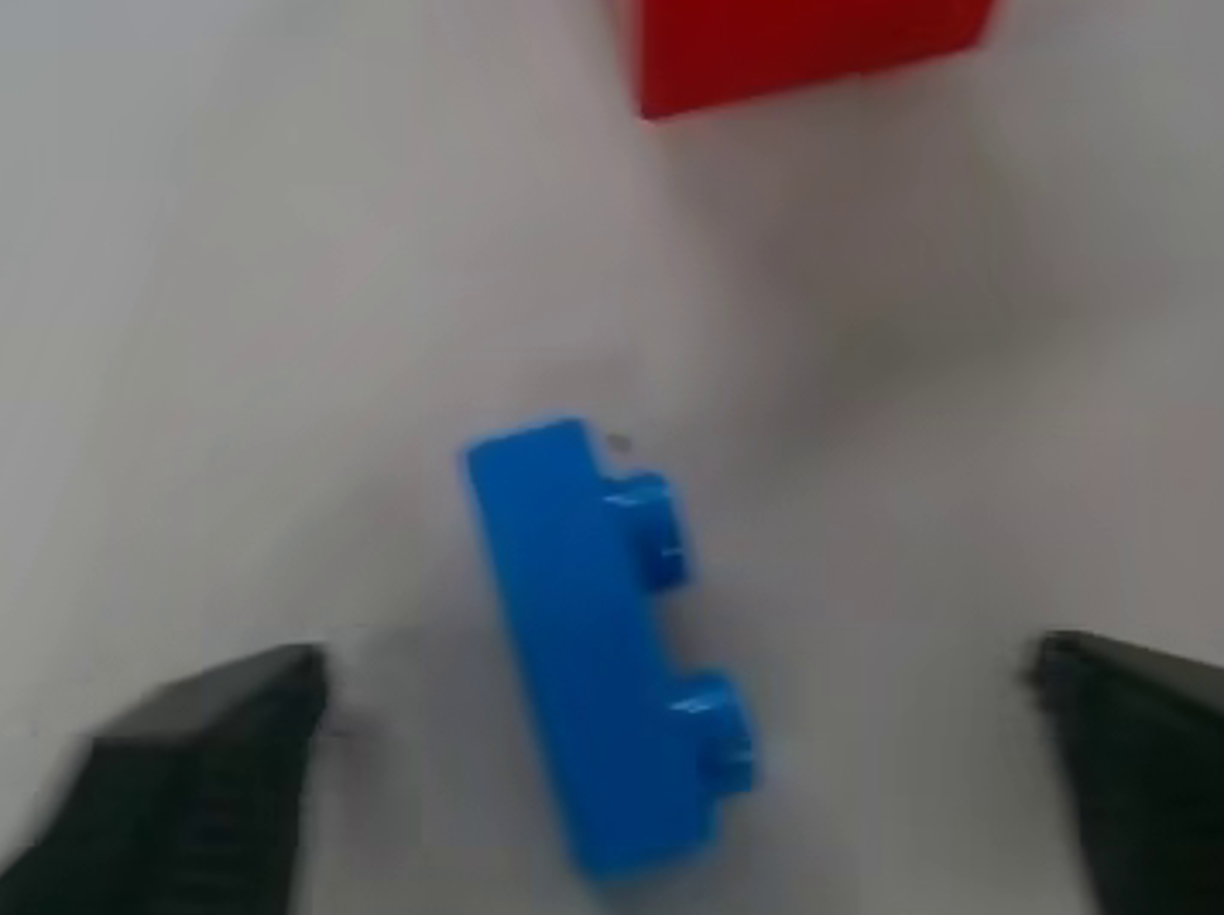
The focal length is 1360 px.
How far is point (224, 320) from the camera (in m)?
0.116
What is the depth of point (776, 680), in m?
0.104
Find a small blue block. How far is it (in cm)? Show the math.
Location: (612, 649)
Edge pixels: (553, 423), (680, 857)
Apparent size = √((680 − 553)² + (857 − 423)²) = 452 px
Physical size ≈ 3.2 cm
Depth = focal length × physical size ÷ apparent size = 1360 × 3.2 ÷ 452 = 9.6 cm
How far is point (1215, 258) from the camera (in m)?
0.112
